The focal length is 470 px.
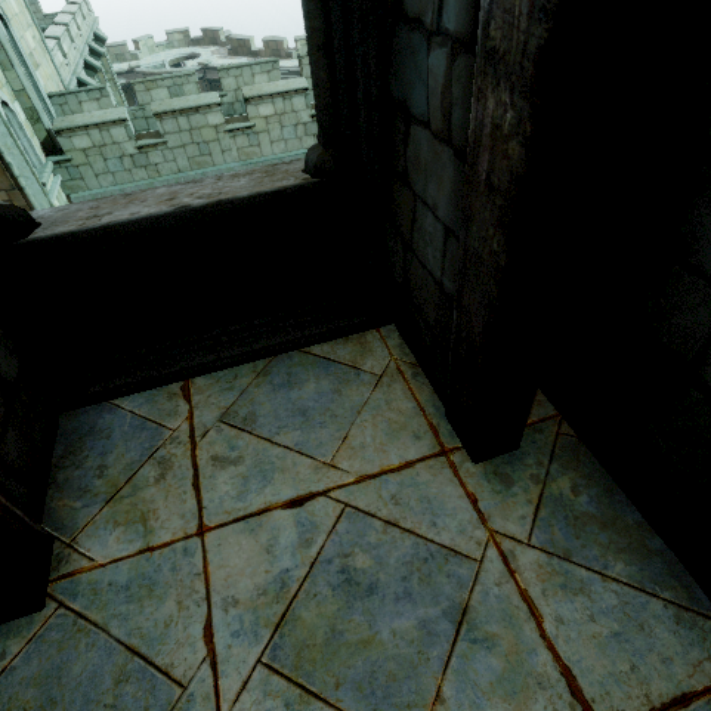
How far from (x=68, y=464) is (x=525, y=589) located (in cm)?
229

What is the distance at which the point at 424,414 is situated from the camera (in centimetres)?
252

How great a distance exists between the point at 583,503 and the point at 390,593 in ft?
3.13

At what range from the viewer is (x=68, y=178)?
15043 mm

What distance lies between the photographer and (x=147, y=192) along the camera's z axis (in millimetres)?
2792

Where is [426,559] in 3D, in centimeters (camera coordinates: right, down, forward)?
(30, 87, 196)

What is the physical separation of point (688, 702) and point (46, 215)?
360cm

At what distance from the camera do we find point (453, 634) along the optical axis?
1750mm

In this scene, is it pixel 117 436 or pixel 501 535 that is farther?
pixel 117 436

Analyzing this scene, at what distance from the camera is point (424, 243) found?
86.3 inches

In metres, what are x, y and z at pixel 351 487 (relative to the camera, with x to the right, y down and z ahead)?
(-0.02, 0.64, 2.24)

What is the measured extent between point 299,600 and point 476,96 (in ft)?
6.29

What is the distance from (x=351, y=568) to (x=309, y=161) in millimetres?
2047

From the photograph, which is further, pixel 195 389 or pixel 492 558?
pixel 195 389

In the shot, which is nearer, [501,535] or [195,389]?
[501,535]

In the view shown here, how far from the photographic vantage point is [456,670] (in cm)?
167

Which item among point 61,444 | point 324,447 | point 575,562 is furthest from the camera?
point 61,444

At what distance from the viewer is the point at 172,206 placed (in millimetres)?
2470

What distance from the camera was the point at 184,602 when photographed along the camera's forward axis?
192 centimetres

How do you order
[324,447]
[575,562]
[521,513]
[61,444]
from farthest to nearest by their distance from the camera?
[61,444]
[324,447]
[521,513]
[575,562]

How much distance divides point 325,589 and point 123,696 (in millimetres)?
807

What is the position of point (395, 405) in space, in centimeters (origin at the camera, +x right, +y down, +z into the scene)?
(22, 28, 258)

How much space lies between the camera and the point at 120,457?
2481 mm
